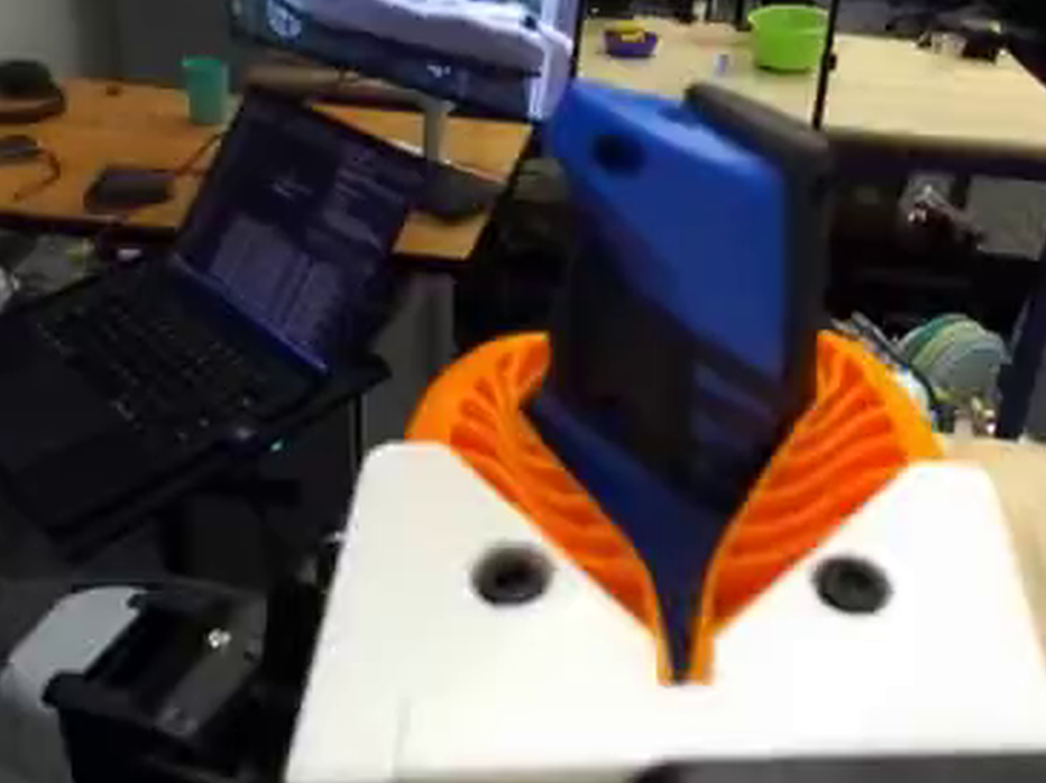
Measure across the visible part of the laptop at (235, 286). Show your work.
Physical span ≈ 41.7 cm
Opposite edges: (3, 477), (402, 150)
Apparent span = √((402 - 3)² + (477 - 150)²) = 516 px
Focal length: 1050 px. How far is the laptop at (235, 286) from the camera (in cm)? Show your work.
Distance from the camera = focal length · physical span / apparent span = 1050 · 41.7 / 516 = 84.9 cm
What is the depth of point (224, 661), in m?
0.393
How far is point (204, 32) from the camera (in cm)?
323.9
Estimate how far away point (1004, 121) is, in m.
2.477
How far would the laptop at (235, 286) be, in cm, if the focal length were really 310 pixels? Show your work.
Distance from the camera = focal length · physical span / apparent span = 310 · 41.7 / 516 = 25.1 cm
